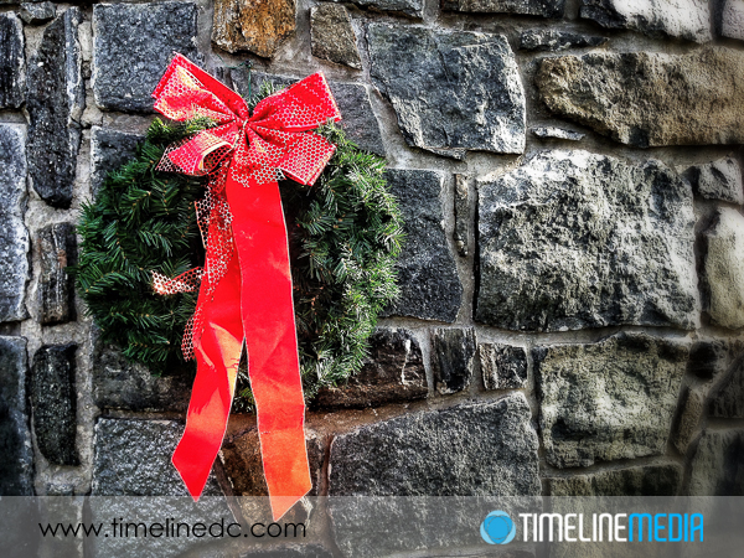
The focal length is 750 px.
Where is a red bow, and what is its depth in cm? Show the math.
Position in the image: (246, 274)
Endpoints: (234, 92), (275, 516)
Size in pixels = sqrt((275 - 234)^2 + (516 - 92)^2) = 426 px
Actual size ≈ 61.6 cm
Depth = focal length * actual size / size in pixels = 750 * 61.6 / 426 = 108.5 cm
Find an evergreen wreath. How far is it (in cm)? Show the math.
Position in the image: (171, 246)
Endpoints: (82, 253), (397, 258)
Size in pixels = sqrt((397 - 82)^2 + (258 - 253)^2) = 315 px
Actual size ≈ 46.9 cm
Depth = focal length * actual size / size in pixels = 750 * 46.9 / 315 = 111.7 cm
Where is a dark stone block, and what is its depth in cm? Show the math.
Position in the image: (56, 109)
Endpoints: (51, 203), (61, 15)
Size in pixels = sqrt((61 - 51)^2 + (203 - 15)^2) = 188 px
Actual size ≈ 30.7 cm
Depth = focal length * actual size / size in pixels = 750 * 30.7 / 188 = 122.5 cm
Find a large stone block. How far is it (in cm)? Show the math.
Position in the image: (587, 244)
Endpoints: (480, 242), (691, 247)
Size in pixels = sqrt((691 - 480)^2 + (247 - 242)^2) = 211 px
Actual size ≈ 39.1 cm
Depth = focal length * actual size / size in pixels = 750 * 39.1 / 211 = 139.0 cm
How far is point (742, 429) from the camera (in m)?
1.557
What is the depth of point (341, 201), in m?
1.119
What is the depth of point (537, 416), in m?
1.388
